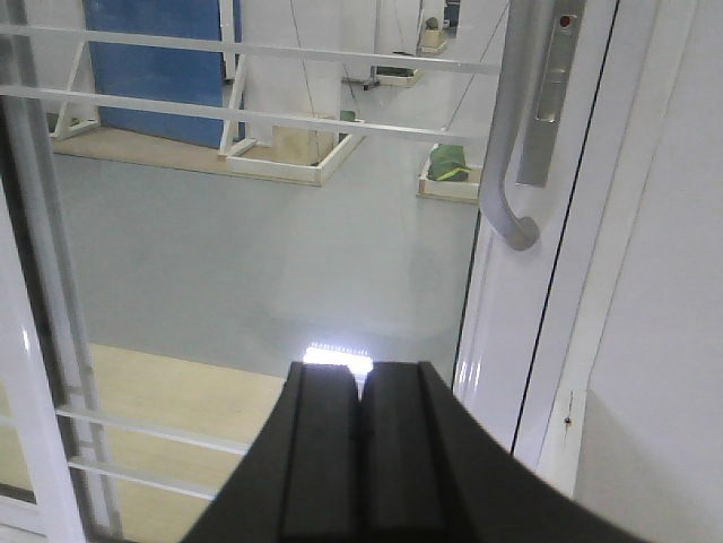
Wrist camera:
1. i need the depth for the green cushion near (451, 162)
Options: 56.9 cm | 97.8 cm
56.9 cm
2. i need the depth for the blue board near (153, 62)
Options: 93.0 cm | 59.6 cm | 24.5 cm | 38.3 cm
59.6 cm
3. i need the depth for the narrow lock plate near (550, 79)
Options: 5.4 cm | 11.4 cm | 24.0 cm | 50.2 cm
50.2 cm
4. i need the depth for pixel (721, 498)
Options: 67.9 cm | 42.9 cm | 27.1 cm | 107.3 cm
67.9 cm
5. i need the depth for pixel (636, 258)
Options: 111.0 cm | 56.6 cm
56.6 cm
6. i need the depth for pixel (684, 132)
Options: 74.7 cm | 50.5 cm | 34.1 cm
50.5 cm
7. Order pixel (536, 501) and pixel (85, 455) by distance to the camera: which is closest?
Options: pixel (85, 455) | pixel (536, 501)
pixel (536, 501)
